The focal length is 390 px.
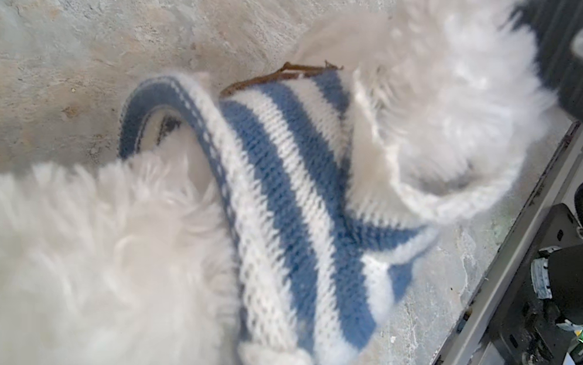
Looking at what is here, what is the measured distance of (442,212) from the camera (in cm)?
8.3

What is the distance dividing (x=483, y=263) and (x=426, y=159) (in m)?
0.310

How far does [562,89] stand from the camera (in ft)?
0.308

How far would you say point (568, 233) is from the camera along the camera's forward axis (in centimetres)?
41.9

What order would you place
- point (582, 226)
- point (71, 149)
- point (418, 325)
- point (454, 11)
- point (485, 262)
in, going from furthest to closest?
point (582, 226) > point (485, 262) > point (418, 325) > point (71, 149) > point (454, 11)

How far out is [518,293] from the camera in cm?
34.8

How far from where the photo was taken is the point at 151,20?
255 mm

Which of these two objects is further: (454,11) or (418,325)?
(418,325)

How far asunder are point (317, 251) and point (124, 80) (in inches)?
7.61

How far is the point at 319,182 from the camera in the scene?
0.089 m

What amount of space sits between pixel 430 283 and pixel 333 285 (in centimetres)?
25.1

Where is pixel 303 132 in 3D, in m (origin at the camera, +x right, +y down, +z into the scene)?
(0.002, -0.010, 0.091)

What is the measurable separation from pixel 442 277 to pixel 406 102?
0.879 ft

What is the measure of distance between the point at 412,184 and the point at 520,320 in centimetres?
31.9

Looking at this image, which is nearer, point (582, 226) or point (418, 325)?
point (418, 325)

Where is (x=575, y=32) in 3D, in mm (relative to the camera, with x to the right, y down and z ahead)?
(59, -29, 88)

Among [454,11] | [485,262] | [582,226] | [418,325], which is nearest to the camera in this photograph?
[454,11]

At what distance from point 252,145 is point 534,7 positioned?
0.211 ft

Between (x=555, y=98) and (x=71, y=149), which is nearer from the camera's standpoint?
(x=555, y=98)

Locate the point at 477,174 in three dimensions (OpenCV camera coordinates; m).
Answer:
(0.041, -0.001, 0.090)

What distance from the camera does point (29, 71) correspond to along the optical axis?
204mm

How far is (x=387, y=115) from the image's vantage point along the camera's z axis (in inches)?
3.42

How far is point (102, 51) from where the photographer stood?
230 millimetres
